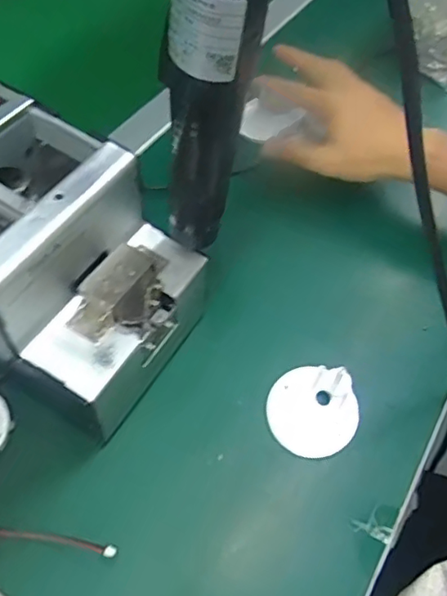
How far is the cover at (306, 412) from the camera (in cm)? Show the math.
Opposite edges: (265, 412), (359, 412)
True size ≈ 6.8 cm
Size in the image = 359 − 265 = 94 px
Focal length ≈ 560 px
Depth = focal length × true size ÷ size in the image = 560 × 6.8 ÷ 94 = 40.5 cm
